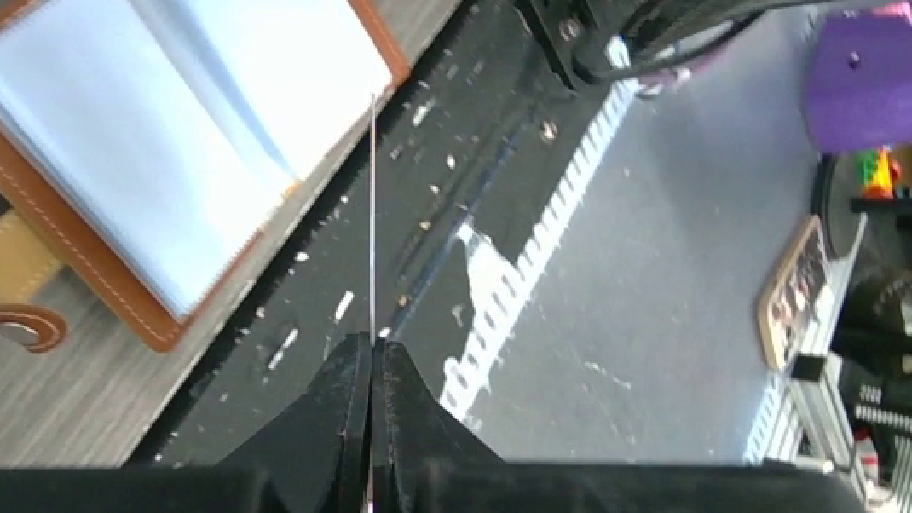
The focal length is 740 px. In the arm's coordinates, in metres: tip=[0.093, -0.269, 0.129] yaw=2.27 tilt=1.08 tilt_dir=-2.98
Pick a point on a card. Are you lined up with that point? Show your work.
Card: at (374, 210)
Where the gripper would land if lowered straight down: (139, 312)
Error right in the picture ≈ 0.111 m
Error up in the picture ≈ 0.034 m
Picture right, in the arm's axes = (cos(yaw), sin(yaw)) = (cos(2.27), sin(2.27)) = (-0.644, 0.765)
Picture up, in the arm's axes = (-sin(yaw), cos(yaw)) = (-0.765, -0.644)
Move = error right × picture right + error up × picture up = 0.111 × (-0.644, 0.765) + 0.034 × (-0.765, -0.644) = (-0.097, 0.063) m
Target = tip + move = (0.093, -0.269) + (-0.097, 0.063) = (-0.004, -0.206) m
Distance to move = √((-0.097)² + 0.063²) = 0.116 m
Lined up (within 0.02 m)? 0.116 ≥ 0.02, so no
